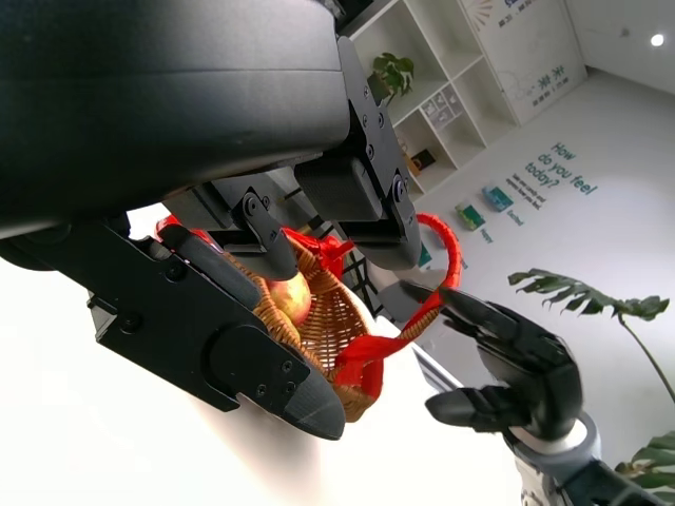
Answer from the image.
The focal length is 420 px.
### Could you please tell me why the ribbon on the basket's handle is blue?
It's actually red, not blue.

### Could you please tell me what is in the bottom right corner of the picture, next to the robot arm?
A green leafy plant

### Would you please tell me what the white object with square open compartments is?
It is a white shelving unit.

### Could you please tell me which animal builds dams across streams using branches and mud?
Beavers build dams across streams using branches and mud.

### what depth is the point at (638, 261) at
In m, please.
About 2.59m from the camera.

### Which of these two is further from the camera: the point at (623, 24), the basket at (338, 326)?
The point at (623, 24) lies farther out.

